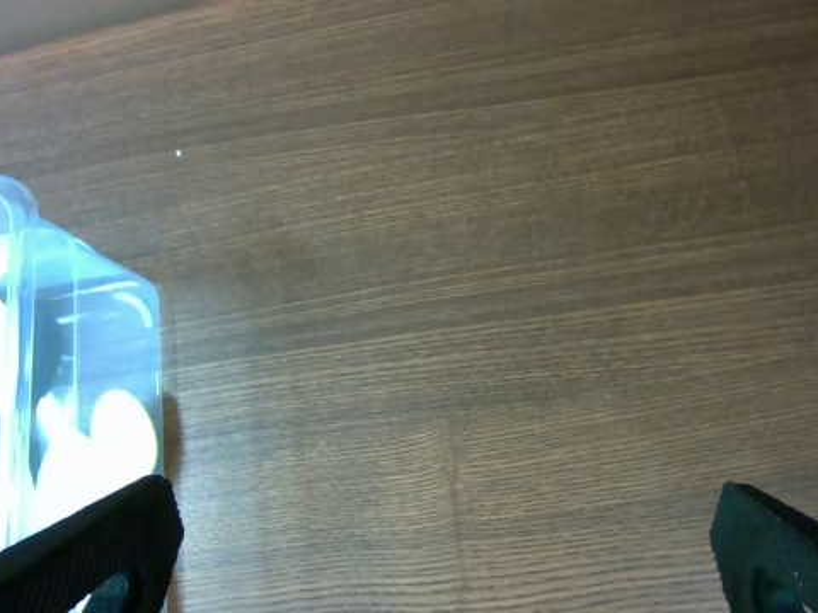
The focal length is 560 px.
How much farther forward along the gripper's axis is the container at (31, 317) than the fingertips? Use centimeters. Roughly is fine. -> Approximately 18 cm
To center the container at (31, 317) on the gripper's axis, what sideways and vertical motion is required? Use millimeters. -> 218 mm left / 54 mm down
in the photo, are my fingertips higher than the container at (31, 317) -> No
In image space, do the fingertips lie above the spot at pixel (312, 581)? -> Yes
